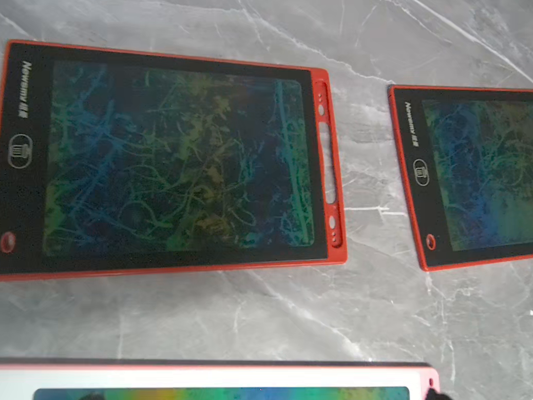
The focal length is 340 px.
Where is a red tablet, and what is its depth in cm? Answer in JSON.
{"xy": [166, 162], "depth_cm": 23.1}
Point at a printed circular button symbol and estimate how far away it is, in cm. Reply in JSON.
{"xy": [19, 145], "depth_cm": 21.2}
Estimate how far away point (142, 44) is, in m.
0.247
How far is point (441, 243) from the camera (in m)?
0.268
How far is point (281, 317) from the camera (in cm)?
23.0
